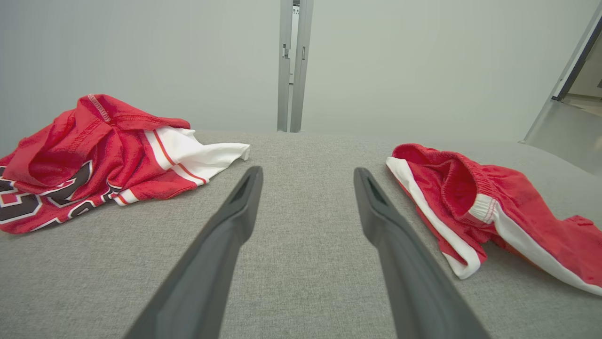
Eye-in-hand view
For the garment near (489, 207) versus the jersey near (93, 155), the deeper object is the jersey.
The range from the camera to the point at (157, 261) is 204mm.
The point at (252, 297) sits 187mm from the camera.
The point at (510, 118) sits 865mm from the camera.
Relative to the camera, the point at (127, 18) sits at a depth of 550mm.
